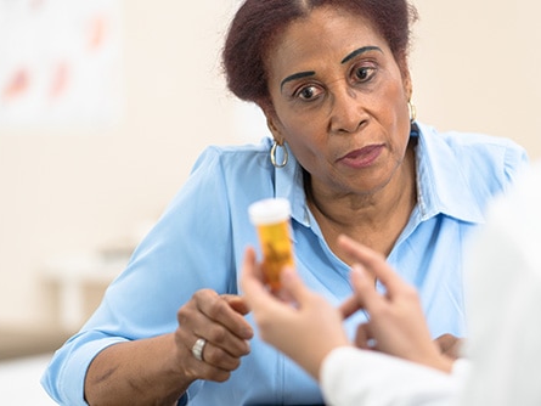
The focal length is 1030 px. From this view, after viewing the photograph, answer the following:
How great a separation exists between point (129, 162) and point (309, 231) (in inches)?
101

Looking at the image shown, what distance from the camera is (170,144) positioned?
4299 millimetres

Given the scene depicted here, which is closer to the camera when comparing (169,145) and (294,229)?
(294,229)

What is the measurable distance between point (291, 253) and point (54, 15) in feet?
10.2

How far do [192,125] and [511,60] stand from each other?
161cm

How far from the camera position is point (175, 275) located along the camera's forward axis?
1.72m

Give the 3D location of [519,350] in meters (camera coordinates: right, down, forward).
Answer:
(0.19, 0.11, 0.79)

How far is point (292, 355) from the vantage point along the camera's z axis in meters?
1.03

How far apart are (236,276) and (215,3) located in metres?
2.73

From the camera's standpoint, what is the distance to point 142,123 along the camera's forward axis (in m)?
4.23

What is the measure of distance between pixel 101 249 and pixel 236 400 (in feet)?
8.58

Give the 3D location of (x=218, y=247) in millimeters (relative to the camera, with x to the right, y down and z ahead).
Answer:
(-86, 74, 1727)

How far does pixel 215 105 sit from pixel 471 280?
3552 mm

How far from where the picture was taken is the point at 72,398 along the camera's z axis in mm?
1693

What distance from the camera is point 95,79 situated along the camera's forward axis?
13.5 ft

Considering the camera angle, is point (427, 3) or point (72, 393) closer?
point (72, 393)

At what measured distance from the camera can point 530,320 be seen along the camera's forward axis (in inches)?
30.6

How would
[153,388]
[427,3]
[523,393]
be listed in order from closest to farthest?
[523,393]
[153,388]
[427,3]

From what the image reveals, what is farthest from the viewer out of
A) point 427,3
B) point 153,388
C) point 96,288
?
point 427,3

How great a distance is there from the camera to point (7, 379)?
292cm

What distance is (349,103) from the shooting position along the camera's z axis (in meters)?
1.64

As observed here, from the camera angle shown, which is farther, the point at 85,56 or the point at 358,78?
the point at 85,56

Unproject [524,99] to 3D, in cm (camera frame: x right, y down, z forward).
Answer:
(121, -50, 485)
